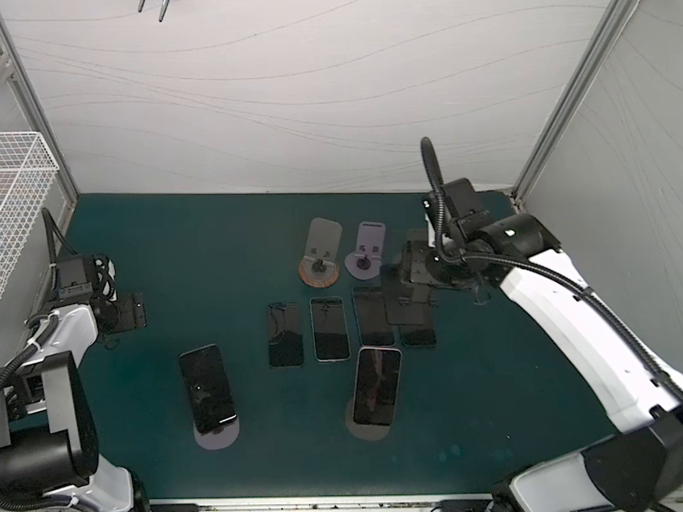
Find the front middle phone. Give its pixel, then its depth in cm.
(377, 379), 78.9 cm
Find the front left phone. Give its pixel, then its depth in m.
(212, 401), 0.783 m
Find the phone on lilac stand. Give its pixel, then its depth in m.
(375, 325), 0.997 m
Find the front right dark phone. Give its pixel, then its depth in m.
(285, 334), 0.979 m
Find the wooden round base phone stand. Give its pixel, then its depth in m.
(319, 267), 1.074 m
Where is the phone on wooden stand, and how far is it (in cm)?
(332, 339), 96.8 cm
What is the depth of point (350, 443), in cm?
84.8
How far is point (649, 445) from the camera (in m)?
0.412
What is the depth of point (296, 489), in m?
0.789
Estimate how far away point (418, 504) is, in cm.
78.7
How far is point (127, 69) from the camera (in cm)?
100.0
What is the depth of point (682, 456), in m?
0.410
